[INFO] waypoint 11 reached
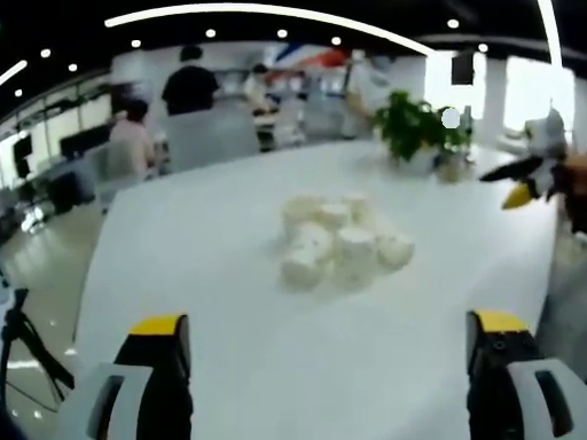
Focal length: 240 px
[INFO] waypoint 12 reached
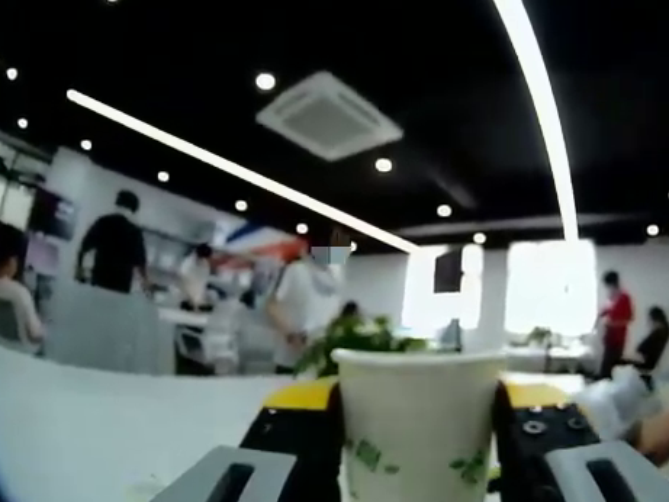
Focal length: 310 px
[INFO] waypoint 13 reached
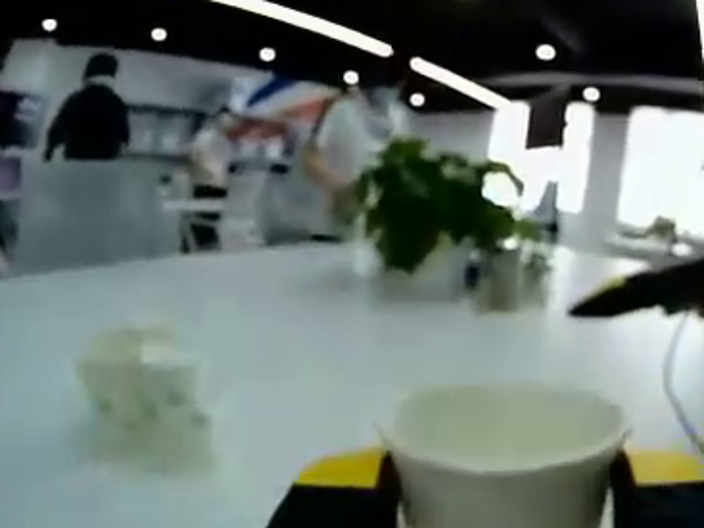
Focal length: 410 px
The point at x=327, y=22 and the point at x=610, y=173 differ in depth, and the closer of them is the point at x=327, y=22.
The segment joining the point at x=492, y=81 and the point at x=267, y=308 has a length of 5404 millimetres.
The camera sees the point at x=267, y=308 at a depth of 670 millimetres.
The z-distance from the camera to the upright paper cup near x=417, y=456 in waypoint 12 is 86 millimetres.
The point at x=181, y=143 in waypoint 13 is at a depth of 4586 millimetres.
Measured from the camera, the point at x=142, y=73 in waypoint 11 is 3387 millimetres away.
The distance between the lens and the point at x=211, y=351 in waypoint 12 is 2417 millimetres.
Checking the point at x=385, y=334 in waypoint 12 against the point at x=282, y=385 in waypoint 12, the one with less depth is the point at x=385, y=334 in waypoint 12.
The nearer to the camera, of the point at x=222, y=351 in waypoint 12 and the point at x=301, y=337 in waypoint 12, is the point at x=301, y=337 in waypoint 12.
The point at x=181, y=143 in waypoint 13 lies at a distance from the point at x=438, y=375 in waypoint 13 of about 4982 millimetres.
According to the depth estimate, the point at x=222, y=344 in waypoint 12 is 2528 millimetres from the camera.
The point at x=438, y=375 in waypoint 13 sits 443 millimetres from the camera.
